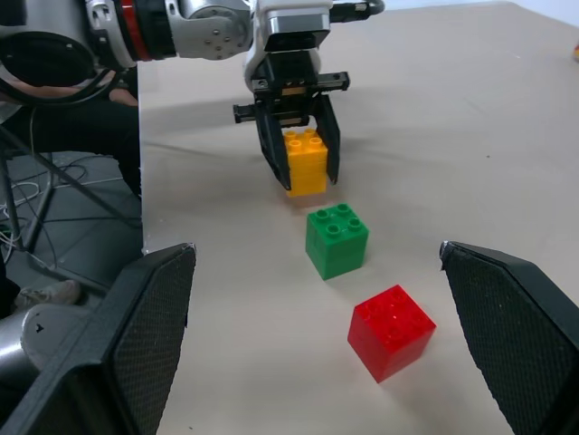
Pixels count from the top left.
the red cube at [391, 330] physical width:
4.2 cm
grip width for the yellow cube at [306, 149]:
3.0 cm
the red cube at [391, 330] depth (from camera):
17.3 cm
the yellow cube at [306, 149] long side:
5.0 cm
